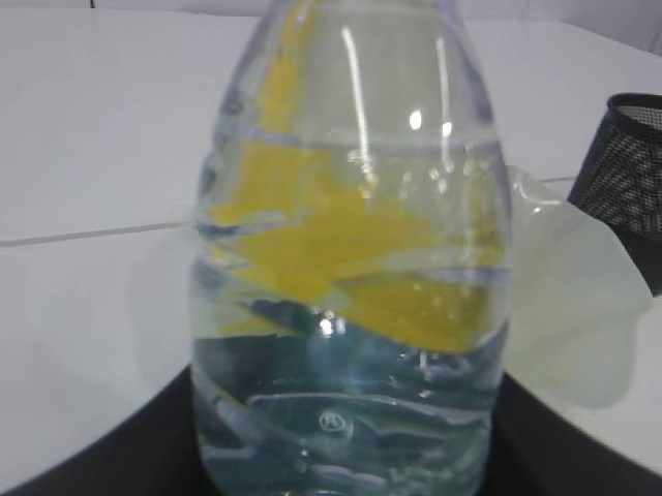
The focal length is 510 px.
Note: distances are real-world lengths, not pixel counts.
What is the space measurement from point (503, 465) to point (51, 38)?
2.375 feet

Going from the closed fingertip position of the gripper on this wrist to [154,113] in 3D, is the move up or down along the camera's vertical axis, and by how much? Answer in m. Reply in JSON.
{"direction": "up", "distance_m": 0.143}

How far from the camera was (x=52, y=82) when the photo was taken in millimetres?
518

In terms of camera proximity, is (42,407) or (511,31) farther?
(511,31)

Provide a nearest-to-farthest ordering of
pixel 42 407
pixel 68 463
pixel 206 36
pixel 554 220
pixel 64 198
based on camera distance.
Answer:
1. pixel 68 463
2. pixel 42 407
3. pixel 554 220
4. pixel 64 198
5. pixel 206 36

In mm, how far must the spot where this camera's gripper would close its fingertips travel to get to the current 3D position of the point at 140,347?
160

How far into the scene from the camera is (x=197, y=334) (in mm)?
255

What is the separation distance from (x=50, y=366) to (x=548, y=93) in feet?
2.067

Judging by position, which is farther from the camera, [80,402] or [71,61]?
[71,61]

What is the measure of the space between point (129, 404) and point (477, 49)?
0.757 meters

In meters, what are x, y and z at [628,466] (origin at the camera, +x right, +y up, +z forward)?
(0.039, -0.031, 0.068)

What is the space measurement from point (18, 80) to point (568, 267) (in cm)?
53.0

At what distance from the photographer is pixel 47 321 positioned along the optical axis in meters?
0.254

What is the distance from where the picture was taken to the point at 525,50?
83.5 centimetres

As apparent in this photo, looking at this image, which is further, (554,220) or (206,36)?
(206,36)

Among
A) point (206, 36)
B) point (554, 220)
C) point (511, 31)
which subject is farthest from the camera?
point (511, 31)

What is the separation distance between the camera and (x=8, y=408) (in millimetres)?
213

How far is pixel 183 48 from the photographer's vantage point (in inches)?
26.05

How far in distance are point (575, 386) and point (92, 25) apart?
0.730 m

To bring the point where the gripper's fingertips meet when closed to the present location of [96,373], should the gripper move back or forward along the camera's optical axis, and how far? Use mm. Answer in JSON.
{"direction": "forward", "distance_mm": 111}

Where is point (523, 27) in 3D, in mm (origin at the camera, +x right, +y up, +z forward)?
(366, 389, 980)

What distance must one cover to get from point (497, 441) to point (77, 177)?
0.369 m

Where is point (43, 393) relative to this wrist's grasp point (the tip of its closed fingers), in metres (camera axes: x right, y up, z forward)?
(-0.126, -0.038, 0.100)

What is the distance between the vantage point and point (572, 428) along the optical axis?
79mm

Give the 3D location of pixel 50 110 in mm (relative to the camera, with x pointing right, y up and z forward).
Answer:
(-255, 109, 464)

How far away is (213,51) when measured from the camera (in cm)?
66.2

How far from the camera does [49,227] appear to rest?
32.0cm
